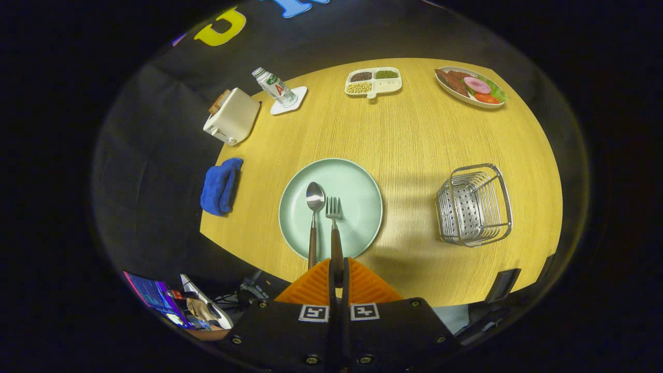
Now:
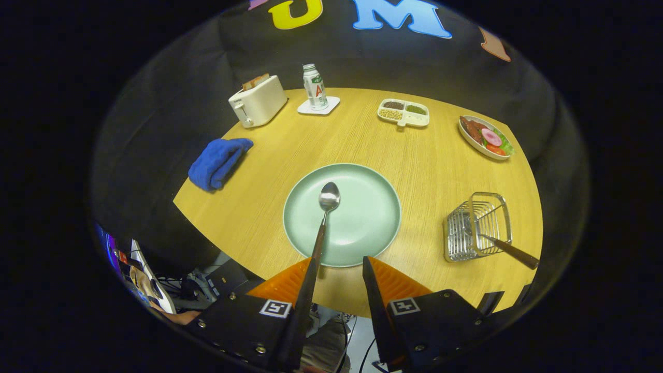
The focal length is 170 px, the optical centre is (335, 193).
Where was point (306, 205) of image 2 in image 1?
[298, 209]
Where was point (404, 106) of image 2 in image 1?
[372, 75]
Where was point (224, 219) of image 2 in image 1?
[241, 236]
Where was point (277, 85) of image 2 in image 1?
[242, 96]
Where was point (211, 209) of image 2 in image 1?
[230, 230]
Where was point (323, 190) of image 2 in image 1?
[307, 193]
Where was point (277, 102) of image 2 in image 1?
[250, 111]
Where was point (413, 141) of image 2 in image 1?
[389, 111]
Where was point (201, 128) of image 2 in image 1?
[197, 156]
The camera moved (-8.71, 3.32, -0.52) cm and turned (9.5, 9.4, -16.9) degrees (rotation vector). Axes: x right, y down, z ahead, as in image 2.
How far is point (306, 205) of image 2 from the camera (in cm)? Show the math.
In image 1: (298, 209)
Lens distortion: small
With the camera's turn undone = (298, 209) rotated by (-9.5, -9.4, 16.9) degrees = (259, 223)
Shift in x = 259 − 306 = -47 px
Pixels from centre = 259 − 335 = -76 px
Depth = (focal length × move right − pixels from centre × move ahead) ÷ shift = (170 × (-8.71) − (-76) × (-0.52)) ÷ (-47) = (-1480.7 − 39.52) ÷ (-47) = -1520.22 ÷ (-47) = 32.3 cm
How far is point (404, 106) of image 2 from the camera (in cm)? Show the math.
In image 1: (372, 75)
Lens distortion: too large to triangulate
Estimated depth ≈ 46.5 cm
